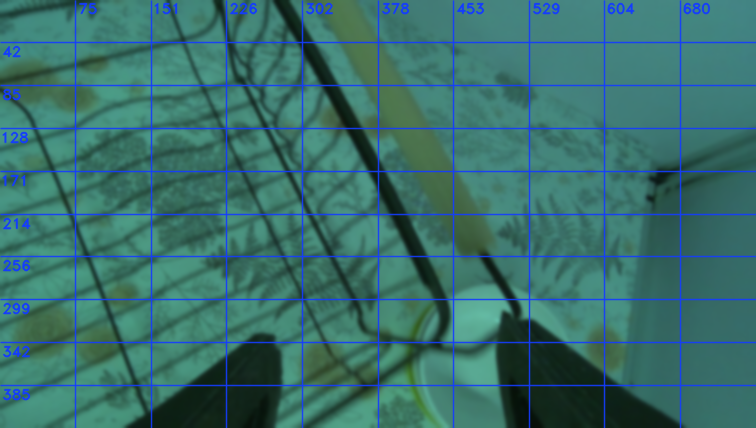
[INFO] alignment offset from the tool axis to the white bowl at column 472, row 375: right by 0.067 metres, then down by 0.171 metres
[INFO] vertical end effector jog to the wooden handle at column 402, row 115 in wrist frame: up by 0.036 metres
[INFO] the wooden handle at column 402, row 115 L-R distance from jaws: right by 0.006 metres
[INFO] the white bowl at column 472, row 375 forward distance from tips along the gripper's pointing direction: 0.150 metres
